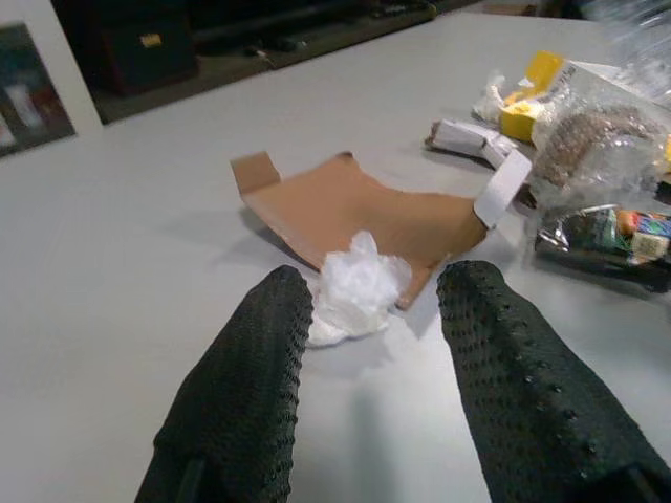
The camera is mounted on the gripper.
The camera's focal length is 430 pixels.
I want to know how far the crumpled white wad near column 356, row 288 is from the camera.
Around 0.249 m.
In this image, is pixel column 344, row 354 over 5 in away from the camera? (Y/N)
Y
